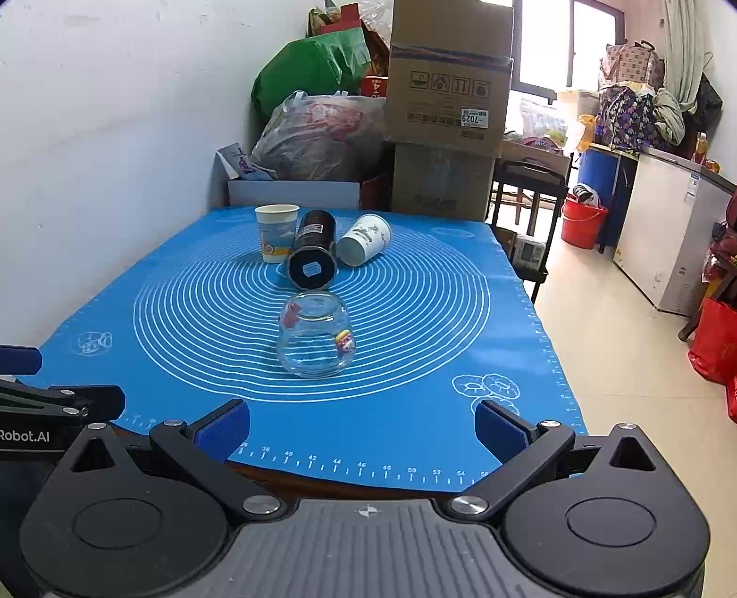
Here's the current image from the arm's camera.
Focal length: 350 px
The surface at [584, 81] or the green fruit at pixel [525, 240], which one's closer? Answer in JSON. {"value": null}
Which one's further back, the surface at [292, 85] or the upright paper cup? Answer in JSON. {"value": "surface at [292, 85]"}
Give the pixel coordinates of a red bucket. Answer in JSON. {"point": [584, 222]}
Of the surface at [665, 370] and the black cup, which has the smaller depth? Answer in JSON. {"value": "black cup"}
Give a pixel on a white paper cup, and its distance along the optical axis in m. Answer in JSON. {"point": [364, 239], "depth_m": 0.526}
